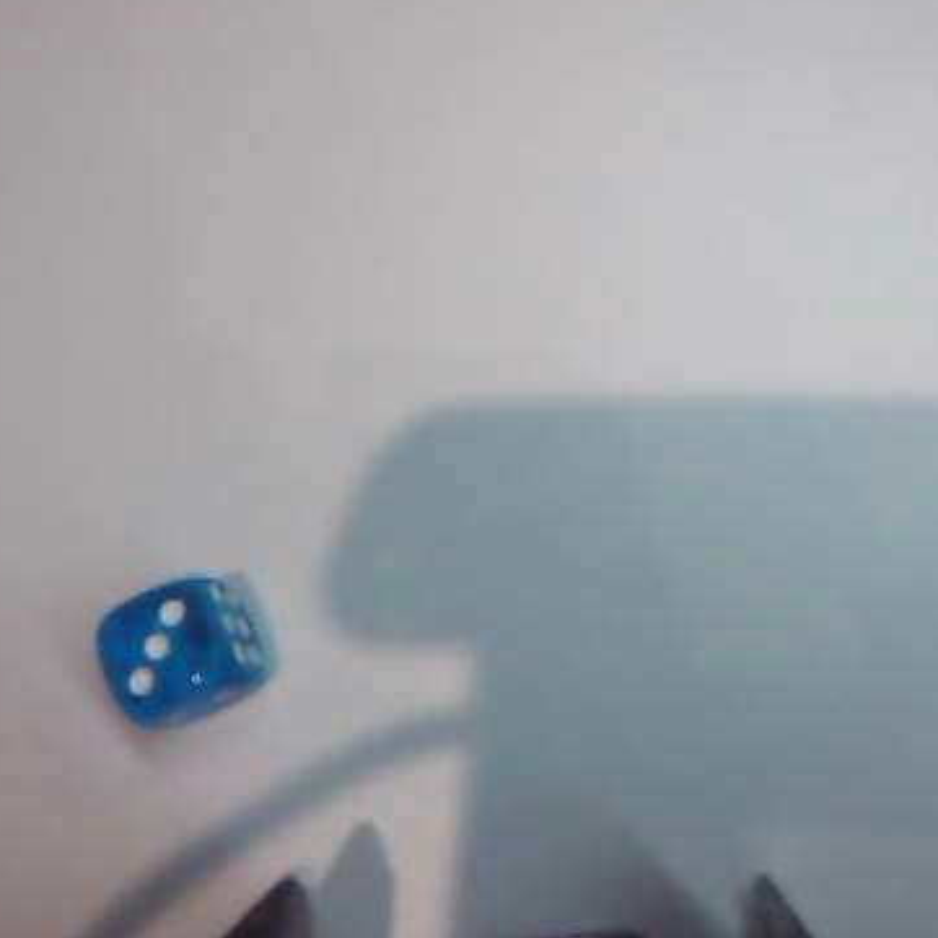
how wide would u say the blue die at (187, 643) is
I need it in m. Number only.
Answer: 0.016
